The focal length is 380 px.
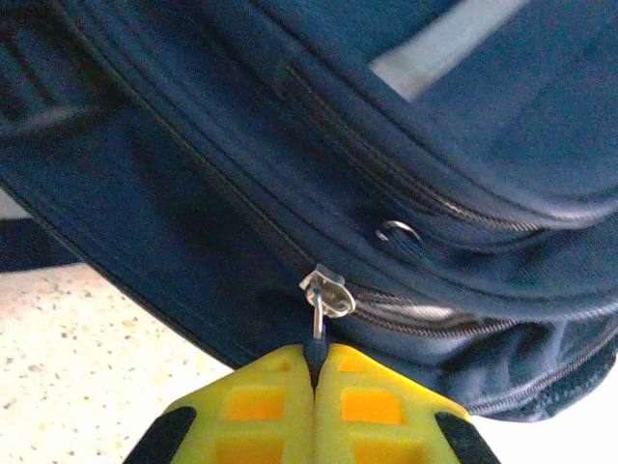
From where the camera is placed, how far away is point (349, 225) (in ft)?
0.310

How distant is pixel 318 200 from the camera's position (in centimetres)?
9.4

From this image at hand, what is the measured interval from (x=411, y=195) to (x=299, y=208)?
2.7 cm

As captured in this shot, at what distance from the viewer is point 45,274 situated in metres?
0.167

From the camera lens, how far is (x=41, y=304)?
165 mm

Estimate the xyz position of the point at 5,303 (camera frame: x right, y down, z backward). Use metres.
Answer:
(-0.132, 0.031, -0.161)

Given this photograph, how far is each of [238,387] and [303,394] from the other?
0.50 inches

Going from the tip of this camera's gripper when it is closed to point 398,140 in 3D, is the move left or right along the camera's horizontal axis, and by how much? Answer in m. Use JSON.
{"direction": "right", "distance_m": 0.019}

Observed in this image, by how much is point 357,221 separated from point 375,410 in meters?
0.043

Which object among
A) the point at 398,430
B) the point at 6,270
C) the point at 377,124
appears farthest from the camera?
the point at 6,270

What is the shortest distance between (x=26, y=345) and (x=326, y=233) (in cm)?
15.3

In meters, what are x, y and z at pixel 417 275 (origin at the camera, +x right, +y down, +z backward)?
(0.028, 0.011, -0.097)

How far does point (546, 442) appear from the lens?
0.820ft

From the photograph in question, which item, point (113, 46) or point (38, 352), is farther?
point (38, 352)

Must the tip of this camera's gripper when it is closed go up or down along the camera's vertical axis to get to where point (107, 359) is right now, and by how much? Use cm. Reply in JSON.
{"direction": "down", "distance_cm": 2.4}

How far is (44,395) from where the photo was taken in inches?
6.38

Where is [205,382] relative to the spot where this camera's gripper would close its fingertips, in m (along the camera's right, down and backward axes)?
(-0.053, 0.040, -0.092)

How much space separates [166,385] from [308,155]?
0.466 ft

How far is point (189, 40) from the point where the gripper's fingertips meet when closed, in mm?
88

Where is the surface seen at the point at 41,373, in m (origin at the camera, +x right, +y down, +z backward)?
(-0.117, 0.062, -0.163)

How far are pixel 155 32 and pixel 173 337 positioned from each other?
13.8cm

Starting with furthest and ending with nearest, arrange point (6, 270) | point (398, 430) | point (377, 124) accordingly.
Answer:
point (6, 270), point (377, 124), point (398, 430)

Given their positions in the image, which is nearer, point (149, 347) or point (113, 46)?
point (113, 46)

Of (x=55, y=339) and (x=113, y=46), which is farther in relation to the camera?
(x=55, y=339)

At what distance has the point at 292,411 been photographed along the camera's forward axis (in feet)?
0.210

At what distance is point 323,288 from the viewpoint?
3.69 inches

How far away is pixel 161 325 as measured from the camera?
0.181 meters
